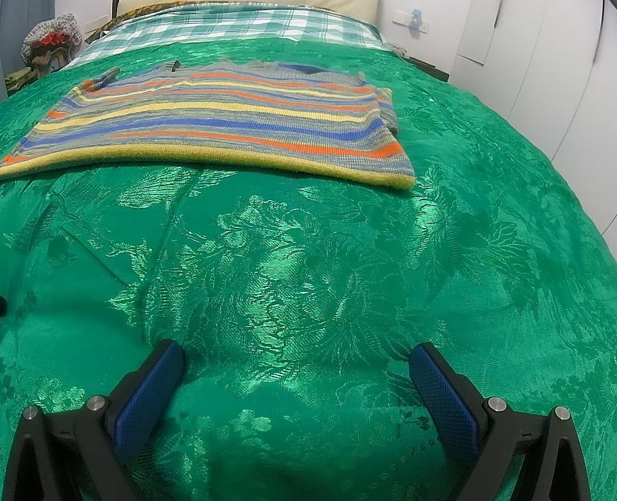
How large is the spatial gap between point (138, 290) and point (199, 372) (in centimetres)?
4.1

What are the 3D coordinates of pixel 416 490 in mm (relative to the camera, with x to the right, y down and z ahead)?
(39, 81, 63)

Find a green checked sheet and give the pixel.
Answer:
[243, 23]

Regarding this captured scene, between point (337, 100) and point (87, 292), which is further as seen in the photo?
point (337, 100)

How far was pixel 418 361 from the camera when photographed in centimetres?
9.1

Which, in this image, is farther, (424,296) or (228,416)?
(424,296)

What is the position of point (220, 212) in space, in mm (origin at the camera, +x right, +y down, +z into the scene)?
(-42, -19, 128)

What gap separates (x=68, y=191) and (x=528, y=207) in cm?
34.5

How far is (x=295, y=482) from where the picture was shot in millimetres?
64

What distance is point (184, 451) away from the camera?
0.212 ft

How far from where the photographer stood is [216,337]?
9.2 cm

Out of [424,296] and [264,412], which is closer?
[264,412]

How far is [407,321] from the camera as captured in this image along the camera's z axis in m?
0.11

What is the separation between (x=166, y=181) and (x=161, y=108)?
0.12m

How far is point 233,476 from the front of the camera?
63 millimetres

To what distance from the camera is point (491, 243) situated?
0.14m

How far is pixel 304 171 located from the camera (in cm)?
15.7

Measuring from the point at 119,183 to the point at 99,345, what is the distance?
0.10 m
